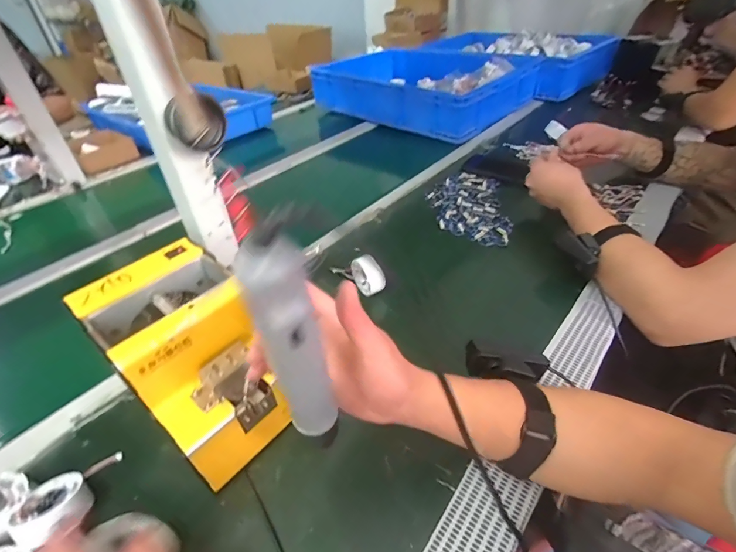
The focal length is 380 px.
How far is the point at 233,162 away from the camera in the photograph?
117.2cm

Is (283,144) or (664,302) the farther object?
(283,144)

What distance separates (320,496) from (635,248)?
459 mm

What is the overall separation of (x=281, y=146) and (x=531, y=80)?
774 mm

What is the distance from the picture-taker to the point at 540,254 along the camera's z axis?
1.922 feet

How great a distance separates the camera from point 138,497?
1.117ft

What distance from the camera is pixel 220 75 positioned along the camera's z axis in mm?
2357

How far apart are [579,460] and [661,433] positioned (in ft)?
0.214

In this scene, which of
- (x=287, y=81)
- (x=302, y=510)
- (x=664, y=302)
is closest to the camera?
(x=302, y=510)

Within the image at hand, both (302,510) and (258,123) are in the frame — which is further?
(258,123)

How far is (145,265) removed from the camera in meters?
0.379

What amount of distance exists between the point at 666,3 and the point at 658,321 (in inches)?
56.44

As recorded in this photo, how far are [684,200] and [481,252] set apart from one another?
751mm

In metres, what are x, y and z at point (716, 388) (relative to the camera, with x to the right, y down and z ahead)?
(0.483, 0.156, 0.527)

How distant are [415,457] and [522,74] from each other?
1.059 meters

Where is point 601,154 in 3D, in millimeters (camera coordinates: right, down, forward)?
(438, -227, 714)

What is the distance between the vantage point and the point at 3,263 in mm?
805

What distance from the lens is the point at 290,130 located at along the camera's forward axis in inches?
47.51

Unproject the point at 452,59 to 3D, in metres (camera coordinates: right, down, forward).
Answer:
(0.272, -0.695, 1.220)

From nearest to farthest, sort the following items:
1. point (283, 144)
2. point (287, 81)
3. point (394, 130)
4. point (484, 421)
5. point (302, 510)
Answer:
point (484, 421)
point (302, 510)
point (394, 130)
point (283, 144)
point (287, 81)

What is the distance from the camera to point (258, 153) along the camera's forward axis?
1.195 m

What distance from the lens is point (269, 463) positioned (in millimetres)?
363

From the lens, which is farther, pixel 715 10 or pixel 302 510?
pixel 715 10
